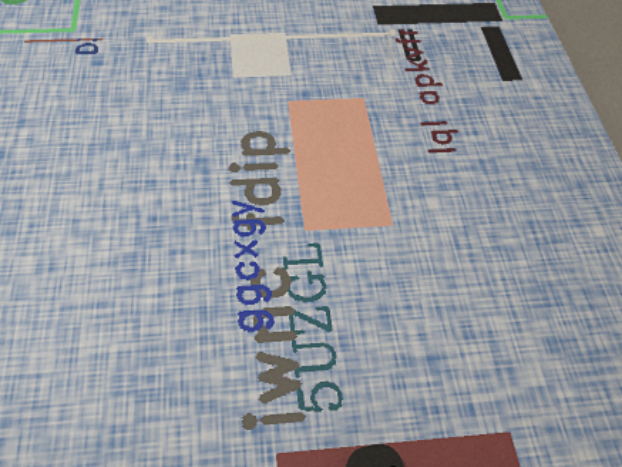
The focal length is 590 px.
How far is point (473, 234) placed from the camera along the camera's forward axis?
280 millimetres

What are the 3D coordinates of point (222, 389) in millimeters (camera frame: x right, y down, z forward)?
(-35, 61, 231)

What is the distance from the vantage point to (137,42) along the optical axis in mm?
340

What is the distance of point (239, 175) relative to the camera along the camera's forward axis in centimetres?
29.1

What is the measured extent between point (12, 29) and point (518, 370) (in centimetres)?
32.5

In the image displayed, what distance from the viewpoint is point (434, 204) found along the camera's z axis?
289 mm

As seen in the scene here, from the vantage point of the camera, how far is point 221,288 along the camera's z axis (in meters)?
0.256

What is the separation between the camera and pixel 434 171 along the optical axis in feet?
0.985

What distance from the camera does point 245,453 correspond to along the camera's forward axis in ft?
0.716

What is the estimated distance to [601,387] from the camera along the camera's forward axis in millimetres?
243

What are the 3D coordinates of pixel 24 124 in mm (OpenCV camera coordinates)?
(-146, -56, 300)

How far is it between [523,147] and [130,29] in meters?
0.231

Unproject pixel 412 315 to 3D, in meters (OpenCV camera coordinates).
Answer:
(0.043, 0.035, 0.255)

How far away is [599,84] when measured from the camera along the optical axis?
141.7 centimetres
